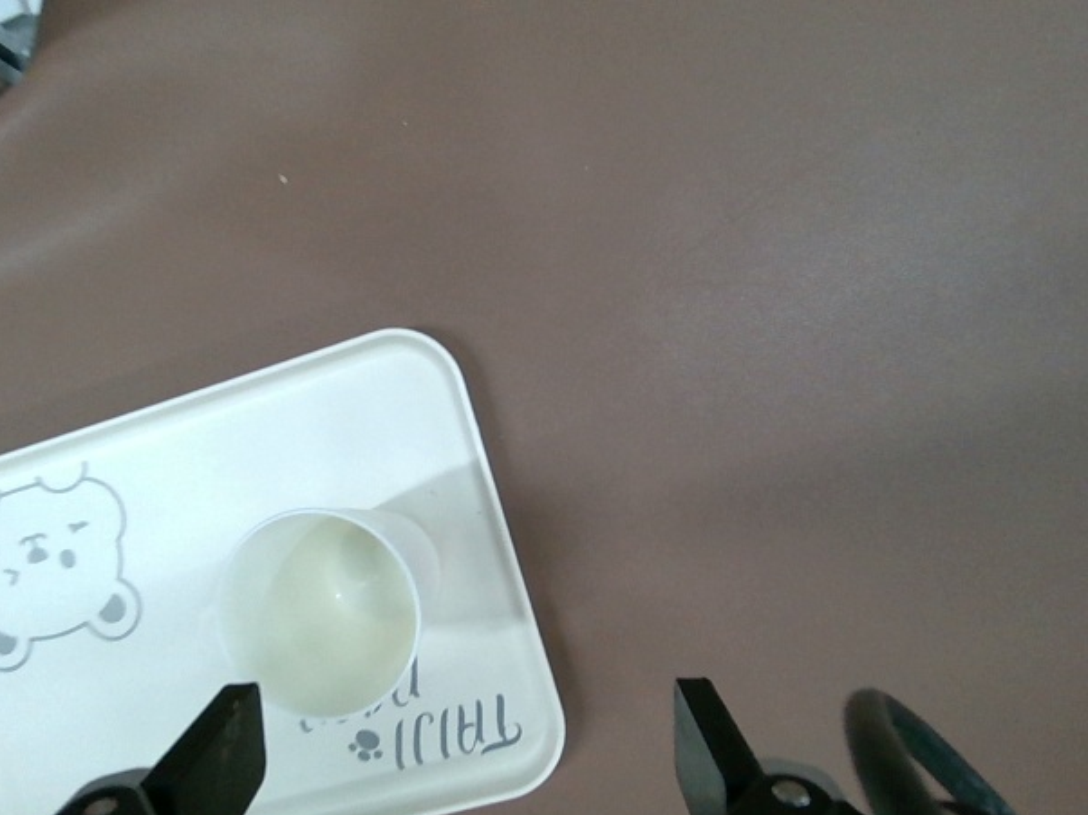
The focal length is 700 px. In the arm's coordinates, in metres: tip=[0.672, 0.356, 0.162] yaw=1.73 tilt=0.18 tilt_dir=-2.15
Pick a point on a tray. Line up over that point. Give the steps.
Tray: at (69, 676)
Spot straight below the gripper: (534, 566)
Offset right in the image ≈ -0.238 m
Offset up in the image ≈ -0.060 m
Image right, in the arm's axes = (cos(yaw), sin(yaw)) = (cos(1.73), sin(1.73)) = (-0.159, 0.987)
Image up, in the arm's axes = (-sin(yaw), cos(yaw)) = (-0.987, -0.159)
Move = offset right × image right + offset up × image up = -0.238 × (-0.159, 0.987) + (-0.060) × (-0.987, -0.159) = (0.097, -0.225) m
Target = tip + move = (0.672, 0.356) + (0.097, -0.225) = (0.769, 0.131) m
Distance to move = √(0.097² + (-0.225)²) = 0.245 m
Lined up before moving (within 0.02 m)? 0.245 ≥ 0.02, so no
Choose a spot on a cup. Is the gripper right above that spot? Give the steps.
Cup: at (322, 588)
Spot straight below the gripper: (534, 566)
Offset right in the image ≈ -0.097 m
Offset up in the image ≈ -0.009 m
Image right, in the arm's axes = (cos(yaw), sin(yaw)) = (cos(1.73), sin(1.73)) = (-0.159, 0.987)
Image up, in the arm's axes = (-sin(yaw), cos(yaw)) = (-0.987, -0.159)
Move = offset right × image right + offset up × image up = -0.097 × (-0.159, 0.987) + (-0.009) × (-0.987, -0.159) = (0.024, -0.094) m
Target = tip + move = (0.672, 0.356) + (0.024, -0.094) = (0.696, 0.262) m
Distance to move = √(0.024² + (-0.094)²) = 0.097 m
Lined up (within 0.02 m)? 0.097 ≥ 0.02, so no
